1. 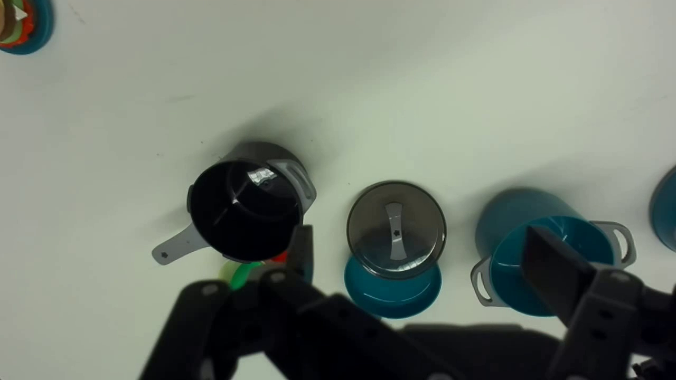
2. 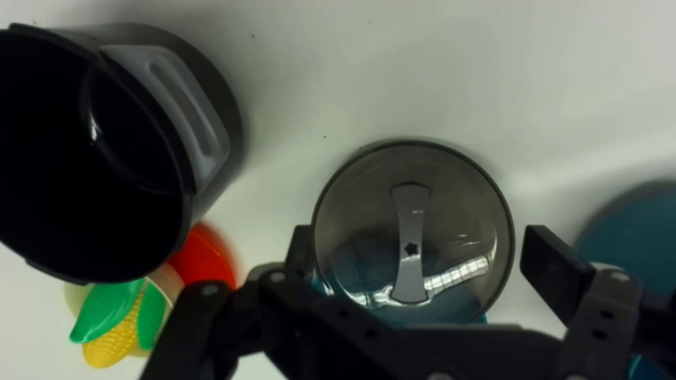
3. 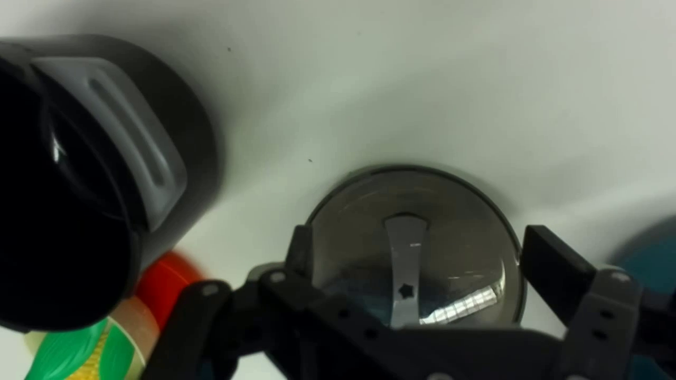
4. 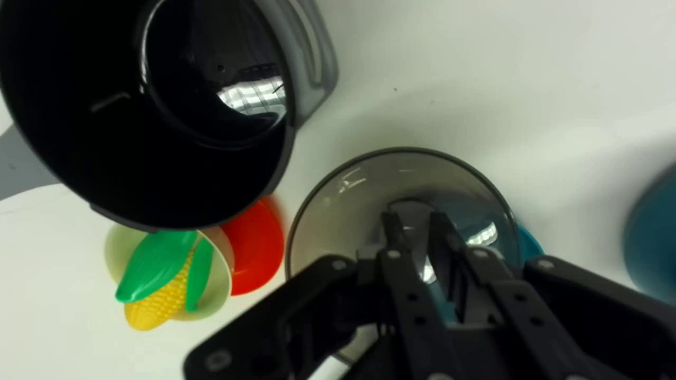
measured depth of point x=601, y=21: 0.190 meters
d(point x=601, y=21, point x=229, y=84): 0.194 meters
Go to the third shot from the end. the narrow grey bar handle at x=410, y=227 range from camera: 0.221 meters
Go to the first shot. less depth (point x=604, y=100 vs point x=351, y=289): point x=604, y=100
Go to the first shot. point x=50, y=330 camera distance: 0.586 meters
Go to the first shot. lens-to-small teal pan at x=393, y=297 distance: 0.491 meters
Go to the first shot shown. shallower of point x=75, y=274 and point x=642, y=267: point x=642, y=267
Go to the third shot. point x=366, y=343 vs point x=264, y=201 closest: point x=366, y=343
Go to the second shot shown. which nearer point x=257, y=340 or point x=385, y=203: point x=257, y=340
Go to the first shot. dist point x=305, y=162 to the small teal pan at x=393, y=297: 0.205 meters
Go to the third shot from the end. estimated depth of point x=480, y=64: 0.194 meters
